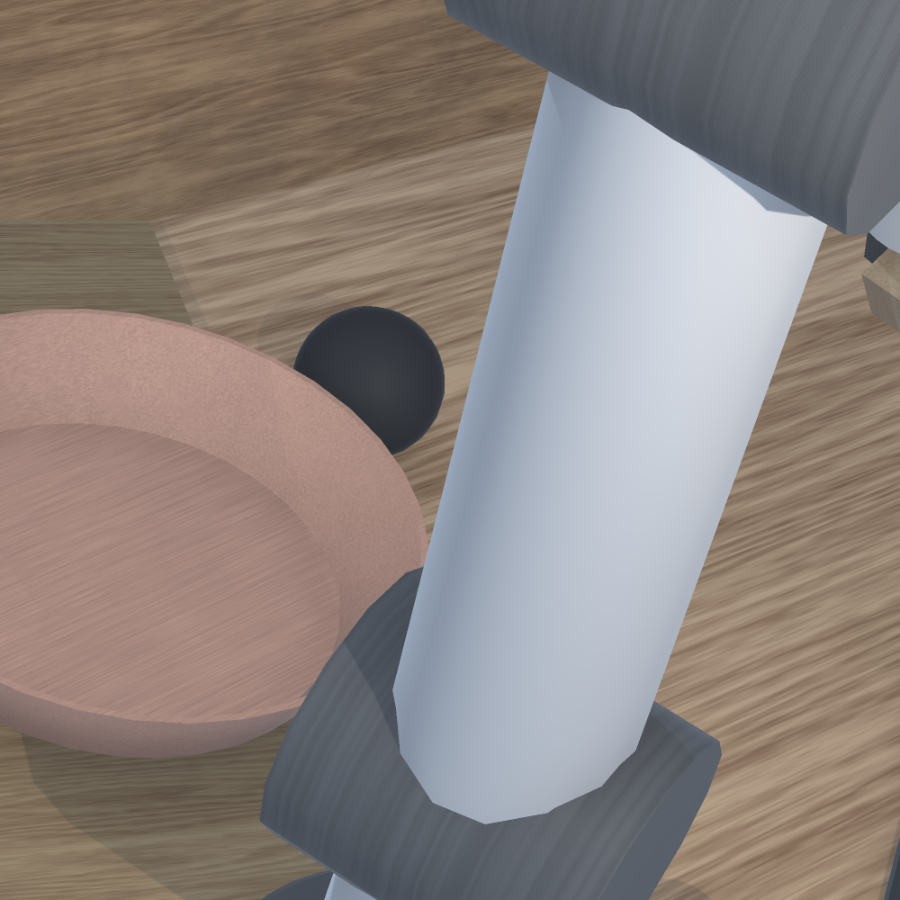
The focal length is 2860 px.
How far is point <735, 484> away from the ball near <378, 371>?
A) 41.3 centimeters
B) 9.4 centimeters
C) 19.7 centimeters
C
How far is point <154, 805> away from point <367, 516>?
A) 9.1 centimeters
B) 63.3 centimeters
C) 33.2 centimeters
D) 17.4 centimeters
D
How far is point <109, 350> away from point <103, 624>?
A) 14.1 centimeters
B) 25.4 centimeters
A
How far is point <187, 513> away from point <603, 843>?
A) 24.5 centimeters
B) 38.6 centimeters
B
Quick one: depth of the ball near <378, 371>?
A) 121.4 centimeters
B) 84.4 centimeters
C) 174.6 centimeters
A
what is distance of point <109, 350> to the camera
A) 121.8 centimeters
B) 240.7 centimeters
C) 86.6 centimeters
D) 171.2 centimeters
A
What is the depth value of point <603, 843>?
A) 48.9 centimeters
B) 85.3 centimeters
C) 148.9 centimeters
B
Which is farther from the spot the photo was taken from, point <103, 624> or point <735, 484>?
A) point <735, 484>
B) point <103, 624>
A
